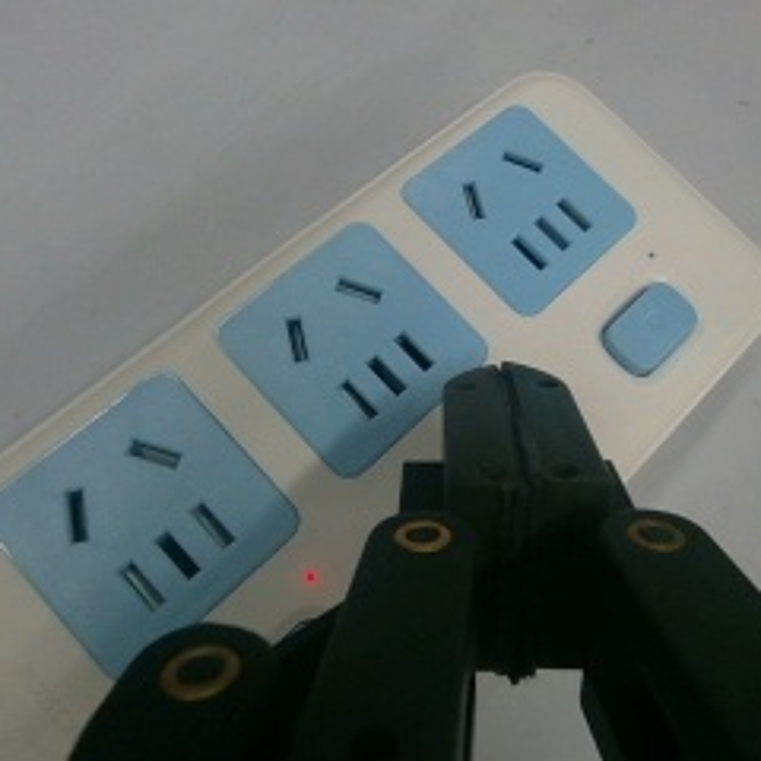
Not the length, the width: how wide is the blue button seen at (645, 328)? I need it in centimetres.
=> 1.2 cm
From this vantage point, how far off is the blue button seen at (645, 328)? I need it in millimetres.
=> 125 mm
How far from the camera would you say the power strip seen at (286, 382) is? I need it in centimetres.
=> 11.3 cm
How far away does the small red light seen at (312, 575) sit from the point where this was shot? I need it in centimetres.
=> 10.5 cm
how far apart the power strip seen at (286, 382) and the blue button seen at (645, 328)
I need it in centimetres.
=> 6.4 cm
